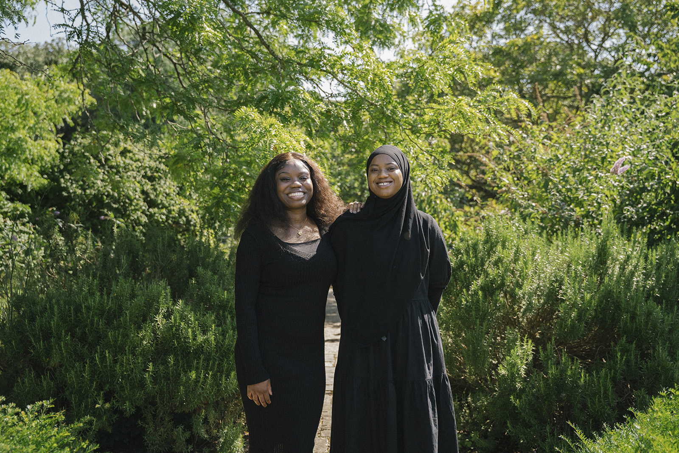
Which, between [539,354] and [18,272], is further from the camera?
[18,272]

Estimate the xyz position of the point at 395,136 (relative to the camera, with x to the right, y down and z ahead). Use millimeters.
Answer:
(535, -856, 4578)

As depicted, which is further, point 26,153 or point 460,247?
point 26,153

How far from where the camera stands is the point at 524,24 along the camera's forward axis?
1313 cm

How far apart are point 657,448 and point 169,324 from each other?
280 cm

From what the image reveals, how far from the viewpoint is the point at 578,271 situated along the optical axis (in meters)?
3.62

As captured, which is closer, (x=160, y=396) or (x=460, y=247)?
(x=160, y=396)

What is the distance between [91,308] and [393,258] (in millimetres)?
2254

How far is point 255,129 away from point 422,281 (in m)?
1.55

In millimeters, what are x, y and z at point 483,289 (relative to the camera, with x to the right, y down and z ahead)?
(1111, 489, 3723)

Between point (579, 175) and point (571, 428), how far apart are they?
9.79 ft

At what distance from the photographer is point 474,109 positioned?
426cm

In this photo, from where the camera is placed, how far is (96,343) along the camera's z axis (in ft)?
10.9

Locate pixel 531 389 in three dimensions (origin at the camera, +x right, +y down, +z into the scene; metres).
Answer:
(1.23, 1.04, 3.07)

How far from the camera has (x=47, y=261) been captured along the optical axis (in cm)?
445

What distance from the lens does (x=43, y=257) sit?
463 cm

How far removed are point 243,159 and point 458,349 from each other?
91.2 inches

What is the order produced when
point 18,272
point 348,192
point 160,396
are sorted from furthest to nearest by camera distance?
point 348,192, point 18,272, point 160,396

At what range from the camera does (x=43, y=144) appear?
7406mm

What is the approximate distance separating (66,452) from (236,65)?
12.0ft

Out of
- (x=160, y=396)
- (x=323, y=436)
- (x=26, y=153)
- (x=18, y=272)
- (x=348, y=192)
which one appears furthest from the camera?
(x=348, y=192)

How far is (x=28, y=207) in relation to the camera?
7.38m

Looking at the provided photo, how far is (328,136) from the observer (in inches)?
172
